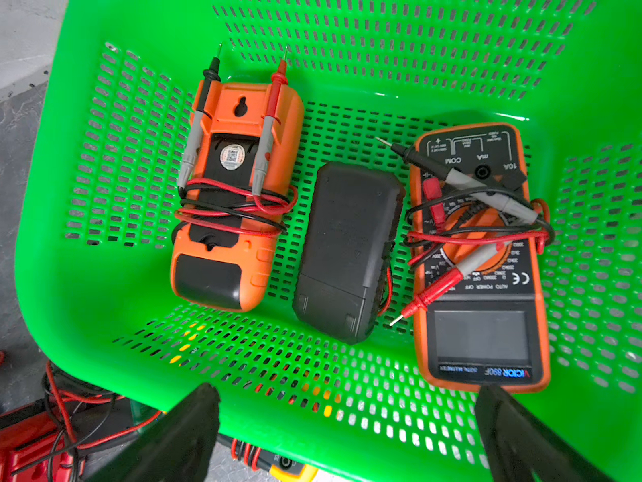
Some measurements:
In the wrist view, how should the gripper be shifted to sit in line with the green basket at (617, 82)?
A) 6.1 inches left, 3.7 inches up B) 6.1 inches left, 3.7 inches down C) 6.1 inches right, 3.7 inches down D) 6.1 inches right, 3.7 inches up
D) 6.1 inches right, 3.7 inches up
Tell the distance of the fingers tips to the orange-edged multimeter at (224, 242).
A) 10.5 inches B) 5.8 inches C) 18.7 inches
B) 5.8 inches
